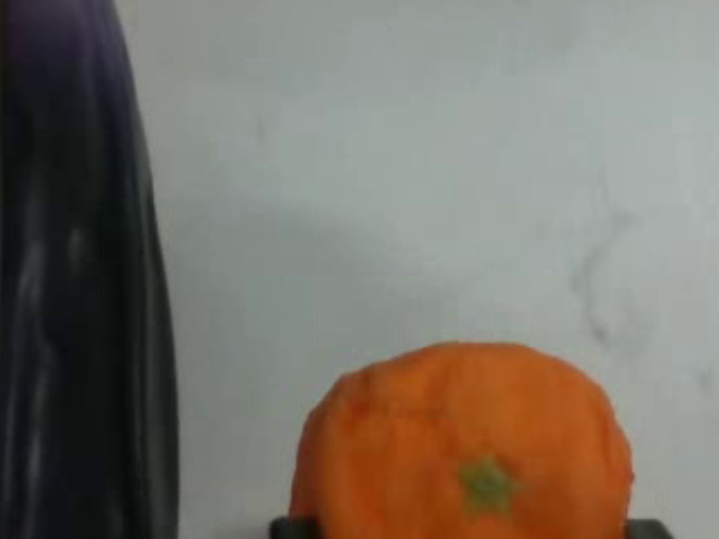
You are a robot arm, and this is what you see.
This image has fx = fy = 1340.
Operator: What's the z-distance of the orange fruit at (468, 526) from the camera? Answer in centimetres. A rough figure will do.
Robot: Its depth is about 17 cm.
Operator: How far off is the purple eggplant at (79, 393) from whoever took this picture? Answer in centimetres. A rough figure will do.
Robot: Estimated at 26 cm.
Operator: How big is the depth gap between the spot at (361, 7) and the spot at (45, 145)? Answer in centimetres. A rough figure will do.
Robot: 5 cm more distance.
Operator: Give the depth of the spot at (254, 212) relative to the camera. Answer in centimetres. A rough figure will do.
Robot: The camera is 31 cm from the spot at (254, 212).
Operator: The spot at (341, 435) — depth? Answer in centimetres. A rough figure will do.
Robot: It's about 18 cm away.
